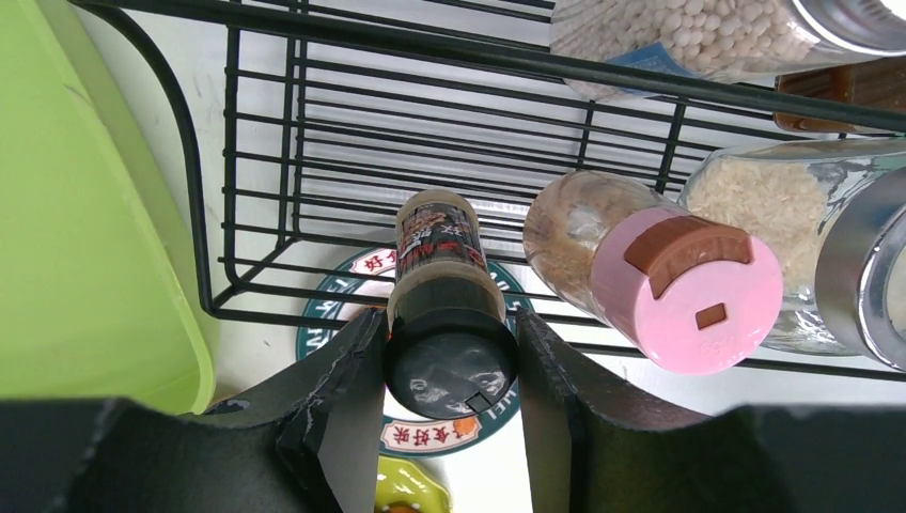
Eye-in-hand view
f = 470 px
- If you swept your gaze across the photo from one side edge to the other, which edge, left or right, should you start from to reach the seasoning jar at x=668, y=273 as early as possible?
- Right
- Would the test x > width / 2 evaluate to true for the seasoning jar?
- Yes
